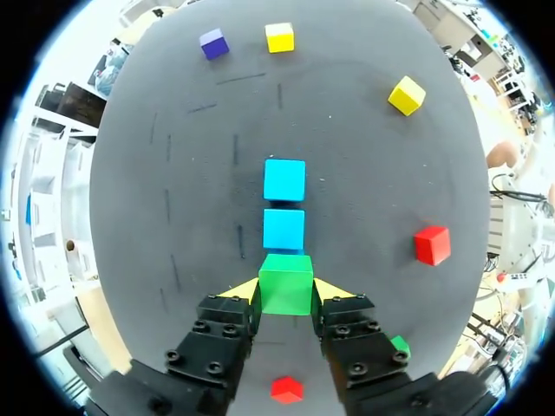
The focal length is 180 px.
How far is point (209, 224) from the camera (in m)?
0.167
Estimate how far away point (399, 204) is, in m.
0.160
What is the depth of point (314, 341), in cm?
16.5
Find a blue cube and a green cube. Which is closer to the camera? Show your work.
Blue cube: pixel (284, 175), depth: about 13.5 cm
Green cube: pixel (286, 275), depth: about 9.8 cm
Compare the depths: 9.8 < 13.5
Answer: green cube
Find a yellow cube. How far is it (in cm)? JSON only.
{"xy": [408, 95], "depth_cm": 12.8}
